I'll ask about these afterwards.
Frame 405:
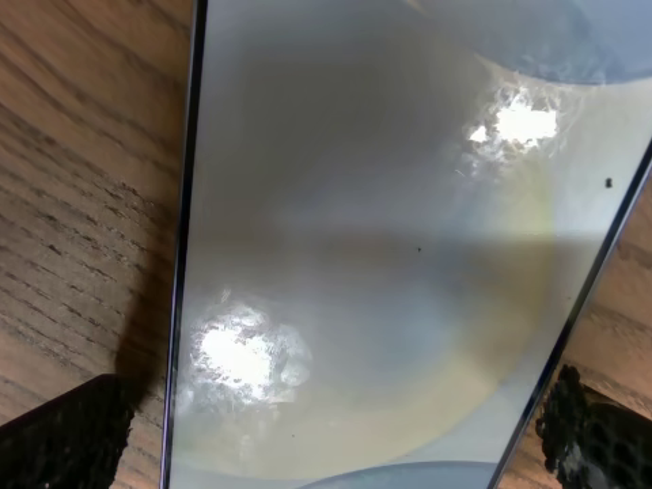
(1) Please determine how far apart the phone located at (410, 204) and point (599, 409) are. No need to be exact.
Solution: 0.05 m.
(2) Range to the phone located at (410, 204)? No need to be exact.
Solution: 0.08 m.
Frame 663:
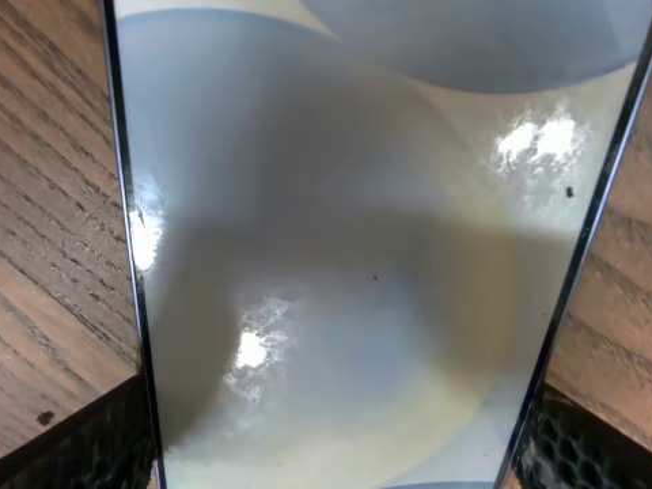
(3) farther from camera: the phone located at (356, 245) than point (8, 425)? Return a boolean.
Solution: False
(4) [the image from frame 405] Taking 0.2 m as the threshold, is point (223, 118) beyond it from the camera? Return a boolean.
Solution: False
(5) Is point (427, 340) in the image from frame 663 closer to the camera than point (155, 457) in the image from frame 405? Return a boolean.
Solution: True
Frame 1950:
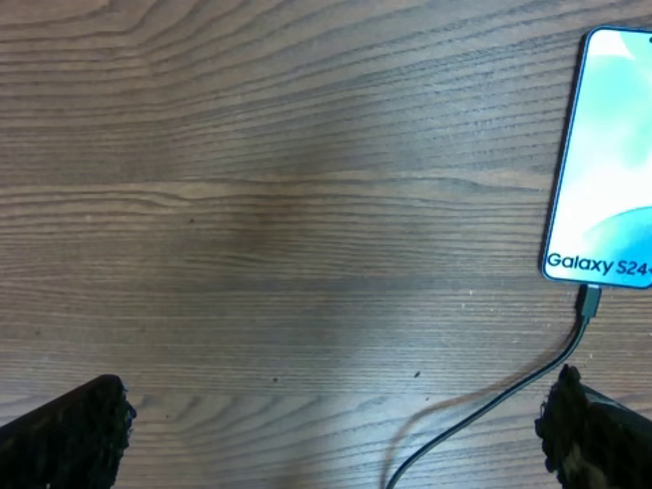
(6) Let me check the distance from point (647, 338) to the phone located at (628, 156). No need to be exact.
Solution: 0.13 m.
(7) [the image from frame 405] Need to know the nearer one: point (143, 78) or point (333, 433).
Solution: Point (143, 78).
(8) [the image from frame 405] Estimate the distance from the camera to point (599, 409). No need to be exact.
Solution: 0.08 m.
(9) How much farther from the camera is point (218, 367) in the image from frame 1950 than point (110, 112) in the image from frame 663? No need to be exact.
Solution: 0.26 m.
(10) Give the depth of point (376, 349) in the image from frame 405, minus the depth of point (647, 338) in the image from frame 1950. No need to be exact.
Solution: -0.20 m.
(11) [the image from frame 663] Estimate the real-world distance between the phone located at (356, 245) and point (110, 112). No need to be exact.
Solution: 0.05 m.
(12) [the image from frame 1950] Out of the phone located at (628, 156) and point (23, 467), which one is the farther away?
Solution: The phone located at (628, 156).
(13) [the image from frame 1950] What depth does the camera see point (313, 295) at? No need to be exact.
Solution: 0.31 m.
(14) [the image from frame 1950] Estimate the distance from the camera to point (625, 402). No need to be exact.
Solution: 0.31 m.
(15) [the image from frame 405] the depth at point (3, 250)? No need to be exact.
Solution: 0.09 m.
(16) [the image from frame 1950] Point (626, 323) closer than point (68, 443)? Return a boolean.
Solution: False
